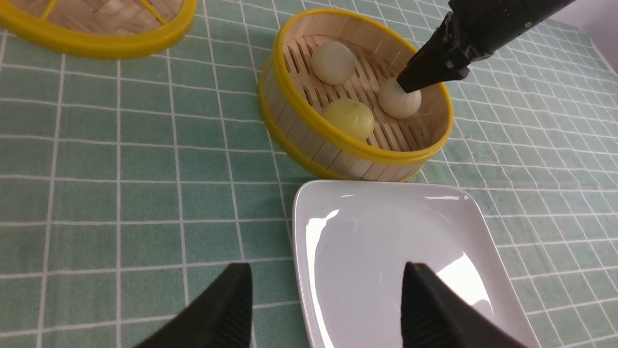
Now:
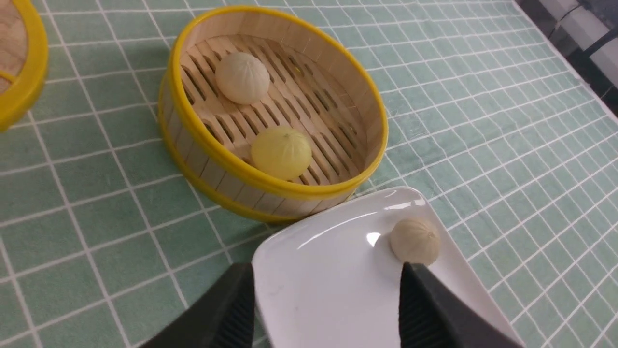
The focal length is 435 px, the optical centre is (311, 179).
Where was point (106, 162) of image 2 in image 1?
[210, 96]
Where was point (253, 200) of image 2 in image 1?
[313, 149]
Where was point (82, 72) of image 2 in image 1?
[213, 36]
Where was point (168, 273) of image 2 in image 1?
[230, 183]
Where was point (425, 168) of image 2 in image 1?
[486, 189]
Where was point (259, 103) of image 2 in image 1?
[341, 87]
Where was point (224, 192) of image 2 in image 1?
[292, 138]
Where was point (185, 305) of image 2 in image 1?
[235, 210]
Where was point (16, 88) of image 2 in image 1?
[164, 29]
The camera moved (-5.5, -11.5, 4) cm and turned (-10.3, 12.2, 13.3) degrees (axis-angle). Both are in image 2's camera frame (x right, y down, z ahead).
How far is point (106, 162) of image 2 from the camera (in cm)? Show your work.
In image 1: (210, 96)
Lens distortion: small
Corrected for the turn = (210, 96) rotated by (10.3, -12.2, -13.3) degrees = (69, 42)
Shift in y = 42 - 162 = -120 px
Pixels from centre = 42 - 179 = -137 px
Depth = (focal length × move down - pixels from centre × move ahead) / shift = (435 × (-11.5) - (-137) × 4) / (-120) = (-5002.5 - (-548)) / (-120) = -4454.5 / (-120) = 37.1 cm
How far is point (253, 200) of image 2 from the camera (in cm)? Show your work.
In image 1: (313, 149)
Lens distortion: small
Corrected for the turn = (313, 149) rotated by (10.3, -12.2, -13.3) degrees = (201, 79)
Shift in y = 79 - 200 = -121 px
Pixels from centre = 79 - 179 = -100 px
Depth = (focal length × move down - pixels from centre × move ahead) / shift = (435 × (-11.5) - (-100) × 4) / (-121) = (-5002.5 - (-400)) / (-121) = -4602.5 / (-121) = 38.0 cm
